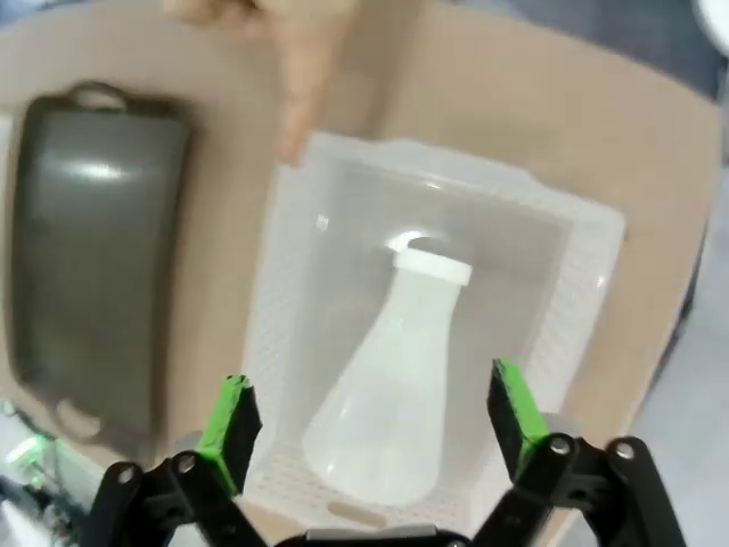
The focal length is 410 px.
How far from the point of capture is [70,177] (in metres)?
0.37

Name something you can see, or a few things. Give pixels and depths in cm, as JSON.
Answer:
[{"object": "dark brown tray", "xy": [92, 228], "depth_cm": 37.0}]

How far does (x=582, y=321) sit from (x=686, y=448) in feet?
3.08

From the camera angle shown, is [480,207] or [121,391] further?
[121,391]

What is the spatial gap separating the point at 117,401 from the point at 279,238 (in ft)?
1.05

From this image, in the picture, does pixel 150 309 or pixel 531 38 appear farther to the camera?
pixel 150 309

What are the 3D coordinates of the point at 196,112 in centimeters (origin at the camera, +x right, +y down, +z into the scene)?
(-15.2, -15.4, 32.8)

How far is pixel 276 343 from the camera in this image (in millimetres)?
319

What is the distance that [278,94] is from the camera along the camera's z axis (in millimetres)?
310

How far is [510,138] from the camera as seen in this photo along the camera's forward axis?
282 millimetres

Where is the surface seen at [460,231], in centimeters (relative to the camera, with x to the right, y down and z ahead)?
(7.1, -3.9, 30.3)

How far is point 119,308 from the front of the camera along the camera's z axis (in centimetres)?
38.0

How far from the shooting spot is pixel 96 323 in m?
0.39

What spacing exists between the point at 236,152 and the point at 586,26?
0.94 m

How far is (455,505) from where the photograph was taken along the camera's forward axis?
33.3 centimetres

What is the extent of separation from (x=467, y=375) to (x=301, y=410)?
15.1 centimetres

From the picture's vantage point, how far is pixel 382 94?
29.5 cm

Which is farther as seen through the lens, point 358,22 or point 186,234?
point 186,234
